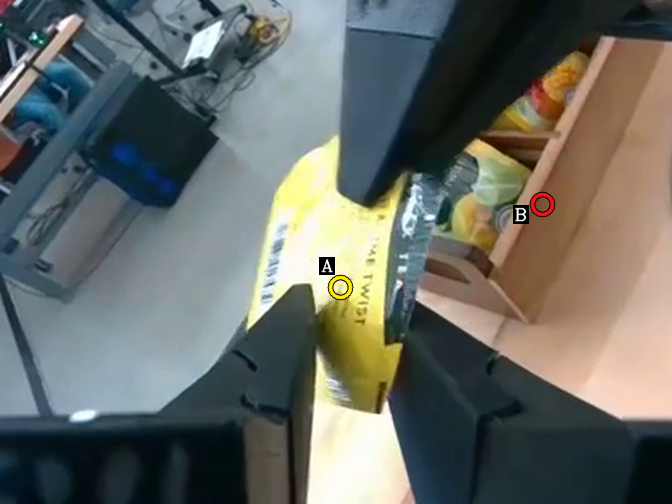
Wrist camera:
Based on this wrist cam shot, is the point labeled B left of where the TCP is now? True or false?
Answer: false
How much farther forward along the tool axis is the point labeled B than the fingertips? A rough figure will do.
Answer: 14cm
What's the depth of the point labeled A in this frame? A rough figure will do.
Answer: 10cm
